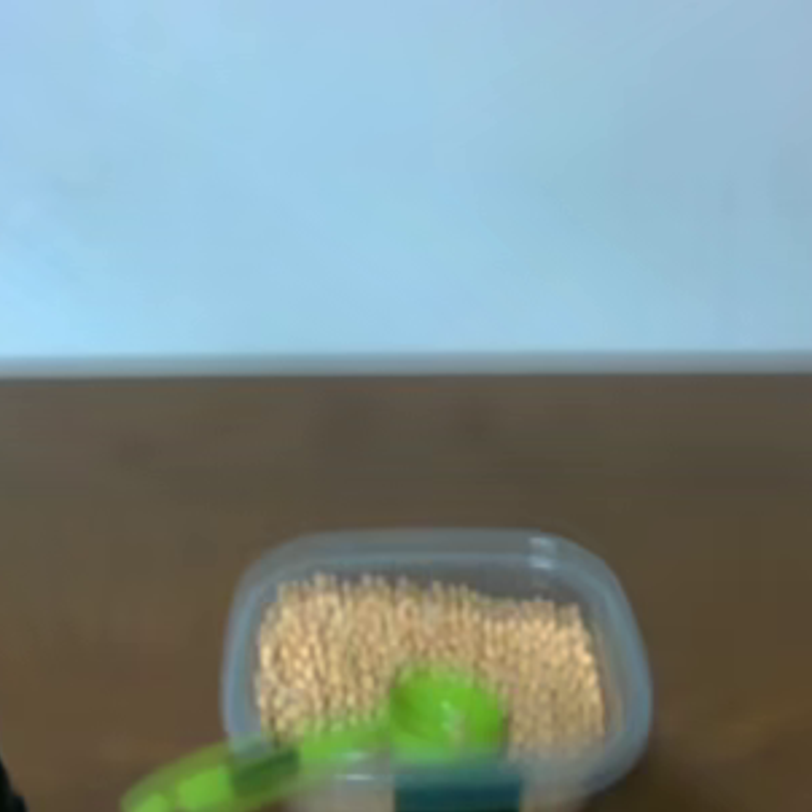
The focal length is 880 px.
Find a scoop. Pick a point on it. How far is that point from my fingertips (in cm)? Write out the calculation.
Where the fingertips would meet: at (422, 799), depth ≈ 9.5 cm
Scoop: at (436, 727), depth ≈ 33.3 cm
Forward = object depth − fingertip depth = 33.3 − 9.5 = 23.8 cm
Right of the fingertips ≈ 0.5 cm
Down from the fingertips ≈ 6.0 cm
Distance = √(forward² + right² + down²) = √(23.8² + 0.5² + 6.0²) = 24.5 cm
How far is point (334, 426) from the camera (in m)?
0.604
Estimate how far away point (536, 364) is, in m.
0.675
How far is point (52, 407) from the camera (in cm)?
61.7
